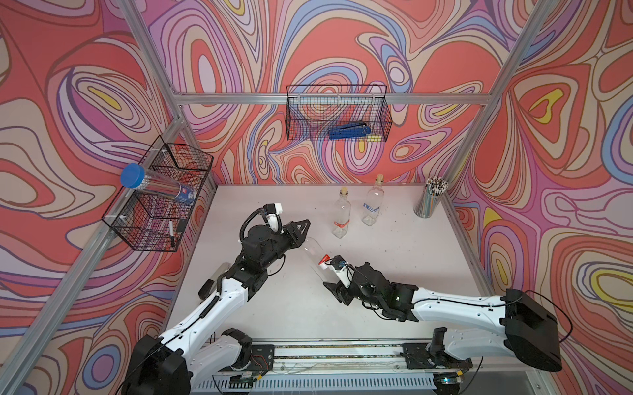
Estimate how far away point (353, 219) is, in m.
1.103
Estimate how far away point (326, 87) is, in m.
0.905
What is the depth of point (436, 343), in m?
0.664
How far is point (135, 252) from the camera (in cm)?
73.4
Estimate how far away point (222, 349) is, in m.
0.586
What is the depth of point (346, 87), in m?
0.910
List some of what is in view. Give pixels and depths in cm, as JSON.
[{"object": "clear tube with blue cap", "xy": [134, 175], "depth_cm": 63.8}, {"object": "aluminium base rail", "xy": [309, 356], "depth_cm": 76.4}, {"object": "metal cup with pencils", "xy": [424, 207], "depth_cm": 105.7}, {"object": "blue tool in basket", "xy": [350, 130], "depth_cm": 92.2}]
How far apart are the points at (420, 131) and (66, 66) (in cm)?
111.2
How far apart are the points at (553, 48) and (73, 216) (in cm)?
132.4
